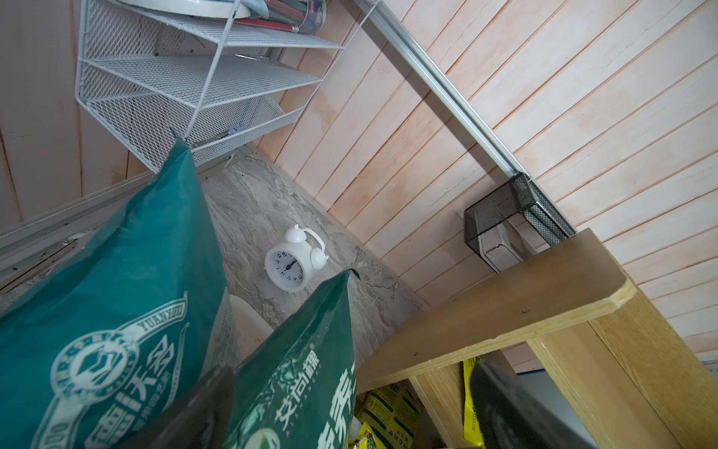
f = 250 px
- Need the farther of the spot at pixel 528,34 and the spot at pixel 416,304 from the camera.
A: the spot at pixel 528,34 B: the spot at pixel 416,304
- B
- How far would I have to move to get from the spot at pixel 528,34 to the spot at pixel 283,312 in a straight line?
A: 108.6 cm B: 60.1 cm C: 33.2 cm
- B
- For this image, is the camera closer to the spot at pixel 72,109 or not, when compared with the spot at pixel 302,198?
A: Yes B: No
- A
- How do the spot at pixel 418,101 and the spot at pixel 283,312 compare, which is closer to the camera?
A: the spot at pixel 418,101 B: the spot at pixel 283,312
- B
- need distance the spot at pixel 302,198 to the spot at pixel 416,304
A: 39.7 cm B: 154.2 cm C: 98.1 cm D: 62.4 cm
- A
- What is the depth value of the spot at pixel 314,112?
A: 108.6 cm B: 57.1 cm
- B
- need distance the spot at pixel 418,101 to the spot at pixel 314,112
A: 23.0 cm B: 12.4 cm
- A
